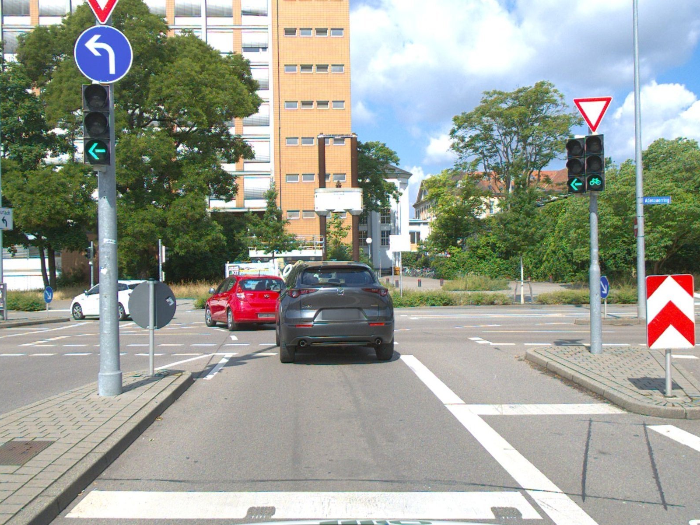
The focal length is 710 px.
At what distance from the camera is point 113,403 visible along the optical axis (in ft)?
23.4

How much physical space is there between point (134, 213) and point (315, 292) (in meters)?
36.6

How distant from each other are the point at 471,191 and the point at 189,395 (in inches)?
2625

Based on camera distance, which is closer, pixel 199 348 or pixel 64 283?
pixel 199 348

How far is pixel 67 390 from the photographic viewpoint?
8680 mm

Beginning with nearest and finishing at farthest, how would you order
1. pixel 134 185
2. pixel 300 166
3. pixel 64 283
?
pixel 134 185, pixel 64 283, pixel 300 166

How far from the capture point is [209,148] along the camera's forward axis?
161 ft

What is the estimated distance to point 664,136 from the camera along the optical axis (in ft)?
134

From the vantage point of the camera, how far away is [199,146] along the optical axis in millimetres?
48171

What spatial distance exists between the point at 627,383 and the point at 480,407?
198 centimetres

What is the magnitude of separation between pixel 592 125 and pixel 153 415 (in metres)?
7.60

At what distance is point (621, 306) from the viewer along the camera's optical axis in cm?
782

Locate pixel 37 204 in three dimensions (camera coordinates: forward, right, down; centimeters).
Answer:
(4141, -1846, -327)

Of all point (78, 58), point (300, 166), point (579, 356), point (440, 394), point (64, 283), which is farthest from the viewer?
point (300, 166)

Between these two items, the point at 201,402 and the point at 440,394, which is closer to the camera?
the point at 201,402

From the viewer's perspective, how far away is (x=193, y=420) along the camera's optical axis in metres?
7.04

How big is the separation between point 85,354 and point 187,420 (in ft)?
21.9

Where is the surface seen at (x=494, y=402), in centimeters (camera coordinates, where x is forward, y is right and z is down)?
(788, 160, 148)

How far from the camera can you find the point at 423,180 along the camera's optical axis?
72.6 meters

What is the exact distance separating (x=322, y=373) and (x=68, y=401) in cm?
369

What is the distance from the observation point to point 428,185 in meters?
73.6

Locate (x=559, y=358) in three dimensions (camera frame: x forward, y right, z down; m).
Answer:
(10.25, 3.02, 1.32)

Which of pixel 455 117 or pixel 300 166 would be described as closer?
pixel 455 117
